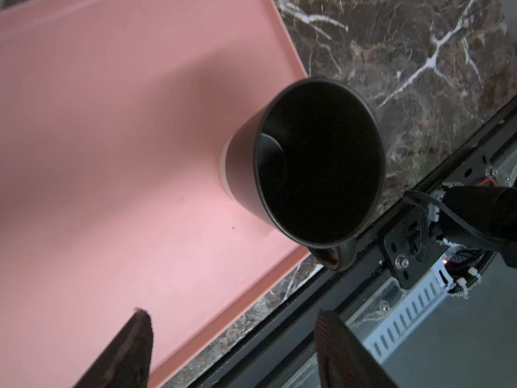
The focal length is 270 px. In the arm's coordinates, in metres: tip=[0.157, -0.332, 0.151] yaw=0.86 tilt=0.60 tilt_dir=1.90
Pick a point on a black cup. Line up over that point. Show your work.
Black cup: pixel (317, 161)
Going straight down, the gripper lands at: (177, 250)
Gap right in the picture ≈ 0.102 m
Gap up in the picture ≈ 0.068 m
Picture right, in the arm's axes = (cos(yaw), sin(yaw)) = (cos(0.86), sin(0.86)) = (0.652, 0.758)
Picture up, in the arm's axes = (-sin(yaw), cos(yaw)) = (-0.758, 0.652)
Move = gap right × picture right + gap up × picture up = 0.102 × (0.652, 0.758) + 0.068 × (-0.758, 0.652) = (0.015, 0.122) m
New position = tip + move = (0.157, -0.332) + (0.015, 0.122) = (0.172, -0.210) m
Distance to move = √(0.015² + 0.122²) = 0.123 m
Lined up already (within 0.02 m)? 0.123 ≥ 0.02, so no
